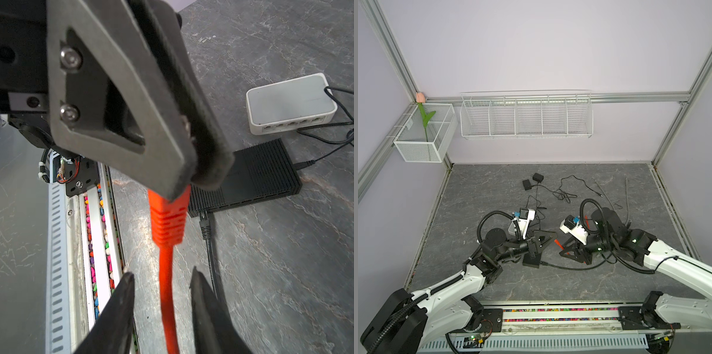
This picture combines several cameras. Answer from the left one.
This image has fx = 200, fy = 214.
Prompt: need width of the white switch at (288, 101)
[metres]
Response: 0.073

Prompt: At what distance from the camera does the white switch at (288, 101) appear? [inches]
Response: 11.2

